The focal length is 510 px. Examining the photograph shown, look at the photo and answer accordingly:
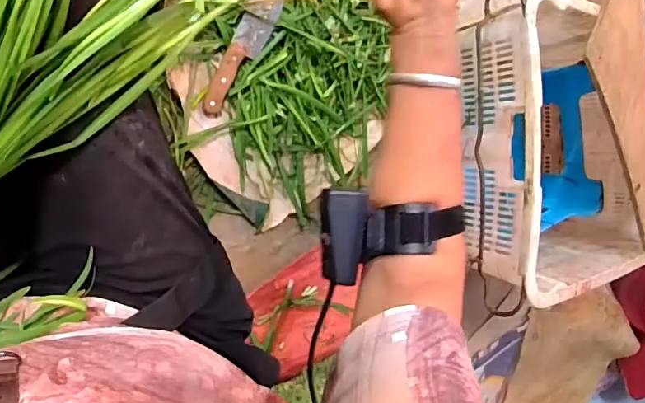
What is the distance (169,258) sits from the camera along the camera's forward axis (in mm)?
384

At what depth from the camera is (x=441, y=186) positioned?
375 mm

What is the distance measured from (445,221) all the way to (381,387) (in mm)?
149

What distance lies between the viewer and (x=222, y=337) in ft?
1.374

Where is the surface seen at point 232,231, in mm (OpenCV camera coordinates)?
(-153, 50, 855)

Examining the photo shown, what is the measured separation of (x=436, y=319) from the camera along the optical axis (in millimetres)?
310

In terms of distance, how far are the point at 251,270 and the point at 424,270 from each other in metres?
0.566

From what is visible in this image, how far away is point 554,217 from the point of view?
1.023 meters

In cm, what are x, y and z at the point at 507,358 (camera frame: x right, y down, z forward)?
(53.8, 42.3, 127.8)

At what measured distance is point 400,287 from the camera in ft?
1.178

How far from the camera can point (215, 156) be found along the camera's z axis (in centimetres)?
80.6

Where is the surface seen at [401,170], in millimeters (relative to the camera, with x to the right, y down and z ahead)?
(60, -21, 372)

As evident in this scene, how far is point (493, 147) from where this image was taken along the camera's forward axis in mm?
797

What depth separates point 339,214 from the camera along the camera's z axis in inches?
14.65
